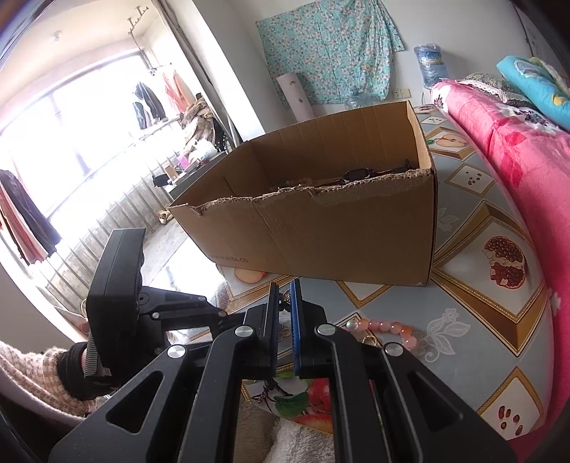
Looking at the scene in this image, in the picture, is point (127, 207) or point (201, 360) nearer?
point (201, 360)

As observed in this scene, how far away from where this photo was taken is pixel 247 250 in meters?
0.246

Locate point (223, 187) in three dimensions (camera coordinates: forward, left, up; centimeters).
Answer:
(34.7, 9.9, 8.0)

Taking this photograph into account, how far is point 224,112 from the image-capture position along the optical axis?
5.844 ft

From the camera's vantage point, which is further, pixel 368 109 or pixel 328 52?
pixel 328 52

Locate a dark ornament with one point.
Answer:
(284, 298)

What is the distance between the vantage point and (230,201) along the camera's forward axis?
0.618ft

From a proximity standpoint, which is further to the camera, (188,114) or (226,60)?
(188,114)

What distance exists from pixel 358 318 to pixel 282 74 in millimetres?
2369

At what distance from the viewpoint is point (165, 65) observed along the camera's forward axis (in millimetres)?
1810

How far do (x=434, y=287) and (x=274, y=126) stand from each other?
6.734ft

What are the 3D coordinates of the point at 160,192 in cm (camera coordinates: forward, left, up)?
(230.6, 147.5, 52.3)

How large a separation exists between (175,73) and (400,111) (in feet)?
9.145

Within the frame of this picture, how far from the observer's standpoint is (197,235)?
0.911 ft

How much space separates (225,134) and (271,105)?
0.532 metres

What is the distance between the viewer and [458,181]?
22.2 cm

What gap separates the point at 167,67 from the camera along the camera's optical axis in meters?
1.815

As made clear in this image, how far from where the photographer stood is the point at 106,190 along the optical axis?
5.852 ft
